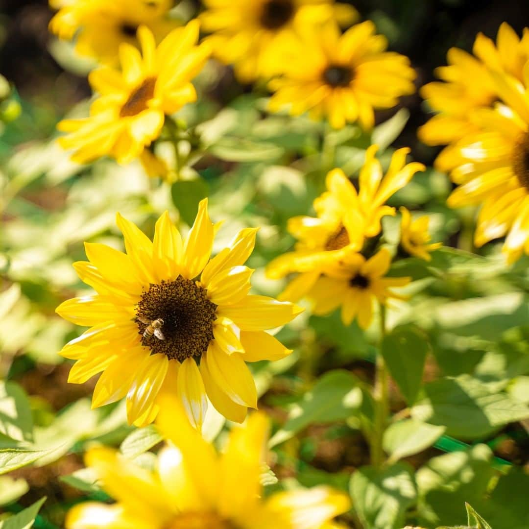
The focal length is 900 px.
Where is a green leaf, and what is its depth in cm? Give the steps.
Location: (323, 404)
Edge pixels: (269, 444), (357, 380)
Size in the image = sqrt((357 - 269)**2 + (444 - 380)**2) = 109 px
Real size ~ 6.0 cm
Depth = focal length * real size / size in the image = 900 * 6.0 / 109 = 49.5 cm
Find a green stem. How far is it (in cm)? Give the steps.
Location: (379, 400)
Edge pixels: (378, 465), (383, 305)
Size in the image = sqrt((383 - 378)**2 + (465 - 305)**2) = 160 px
Real size ~ 9.1 cm
Depth = focal length * real size / size in the image = 900 * 9.1 / 160 = 51.2 cm
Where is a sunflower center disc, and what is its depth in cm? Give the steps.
Location: (178, 318)
Edge pixels: (157, 284), (199, 357)
Size in the image = sqrt((199 - 157)**2 + (357 - 284)**2) = 84 px
Real size ~ 4.0 cm
Depth = focal length * real size / size in the image = 900 * 4.0 / 84 = 42.9 cm
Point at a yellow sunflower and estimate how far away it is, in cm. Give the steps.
Location: (173, 322)
Edge pixels: (57, 309), (289, 351)
Size in the image = sqrt((289 - 57)**2 + (351 - 309)**2) = 236 px
Real size ~ 11.1 cm
Depth = focal length * real size / size in the image = 900 * 11.1 / 236 = 42.3 cm
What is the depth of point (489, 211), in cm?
48.2
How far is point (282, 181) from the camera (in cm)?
62.9
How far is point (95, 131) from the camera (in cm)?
49.6
